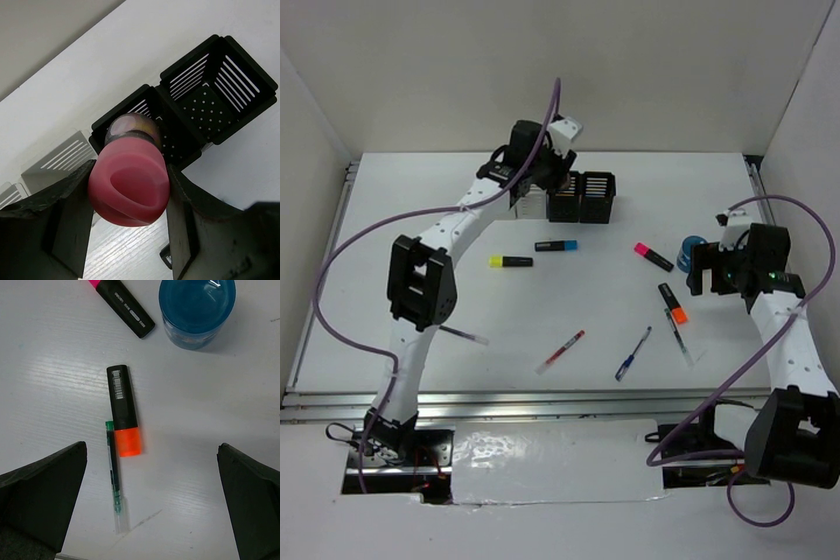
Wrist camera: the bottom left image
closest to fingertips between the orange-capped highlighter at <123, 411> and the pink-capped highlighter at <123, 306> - the orange-capped highlighter
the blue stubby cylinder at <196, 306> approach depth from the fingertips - 11.3 cm
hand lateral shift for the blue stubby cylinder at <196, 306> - 3.6 cm to the right
